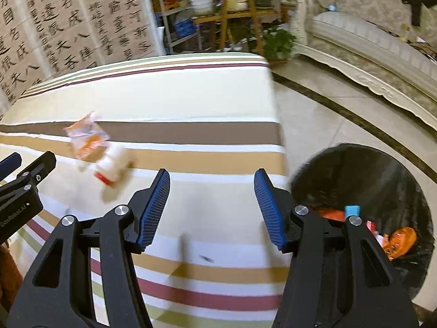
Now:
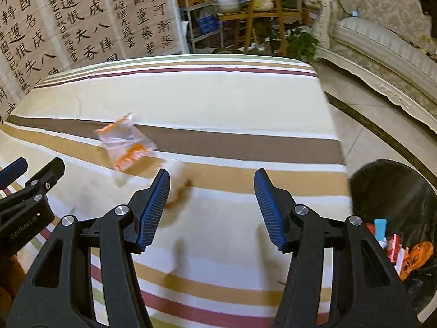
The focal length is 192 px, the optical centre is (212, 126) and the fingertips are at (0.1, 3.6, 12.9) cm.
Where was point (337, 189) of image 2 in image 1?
[271, 168]
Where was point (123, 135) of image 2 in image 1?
[86, 130]
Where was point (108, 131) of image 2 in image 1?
[74, 128]
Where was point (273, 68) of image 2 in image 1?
[224, 63]
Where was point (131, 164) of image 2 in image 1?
[89, 153]
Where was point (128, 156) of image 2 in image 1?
[87, 146]
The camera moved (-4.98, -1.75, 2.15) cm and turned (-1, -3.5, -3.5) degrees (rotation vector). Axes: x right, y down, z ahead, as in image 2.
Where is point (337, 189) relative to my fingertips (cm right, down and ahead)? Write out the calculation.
Same point in image 1: (271, 168)
Lens distortion: too large to triangulate
Estimated depth: about 13.3 cm
Right of the camera: about 10.7 cm
Down from the camera: about 5.4 cm
From the fingertips = (right, down, depth) - fingertips = (10.7, 5.4, 13.3) - (0.1, 3.6, 12.9) = (10.6, 1.8, 0.4) cm
Would the fingertips close on that exact spot? no
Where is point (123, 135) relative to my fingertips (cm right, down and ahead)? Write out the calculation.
Same point in image 1: (86, 130)
Lens distortion: too large to triangulate
Estimated depth: about 18.8 cm
Right of the camera: about -9.5 cm
Down from the camera: about 1.0 cm
From the fingertips = (right, down, depth) - fingertips = (-9.5, 1.0, 18.8) - (0.1, 3.6, 12.9) = (-9.6, -2.6, 5.9) cm
Would the fingertips close on that exact spot? no
